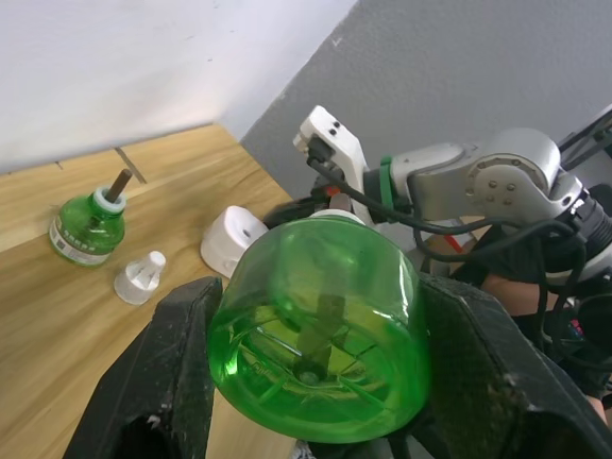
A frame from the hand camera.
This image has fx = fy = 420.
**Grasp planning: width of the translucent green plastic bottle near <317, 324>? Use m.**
0.043 metres or so.

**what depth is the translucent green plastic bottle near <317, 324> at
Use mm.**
It's about 80 millimetres away.

